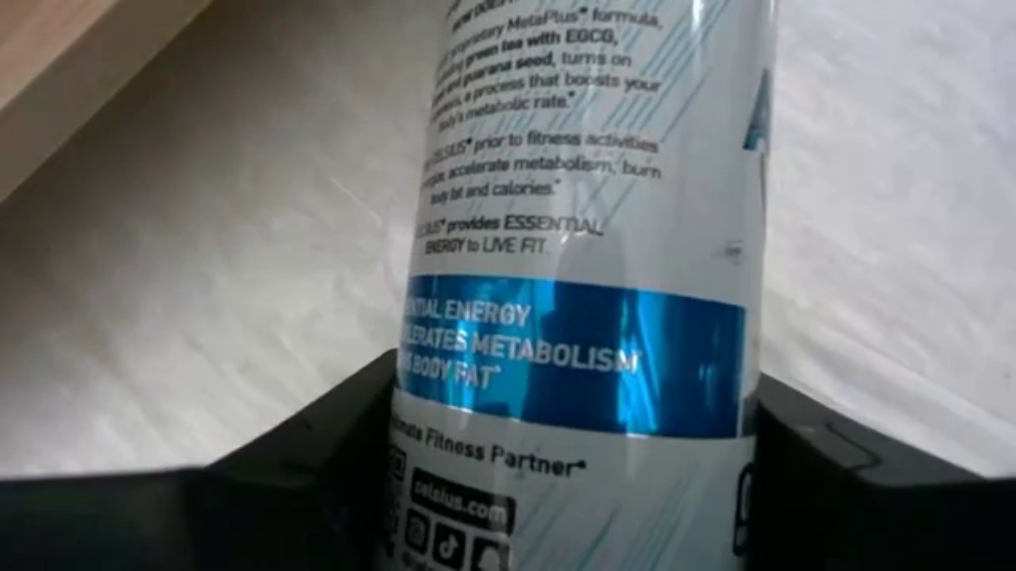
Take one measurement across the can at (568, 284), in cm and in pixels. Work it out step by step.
Physical size ≈ 5.1 cm
Edge pixels: (409, 277), (761, 294)
Apparent size = √((761 − 409)² + (294 − 277)²) = 352 px
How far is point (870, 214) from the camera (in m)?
0.115
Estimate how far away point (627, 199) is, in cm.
6.4
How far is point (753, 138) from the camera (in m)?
0.072
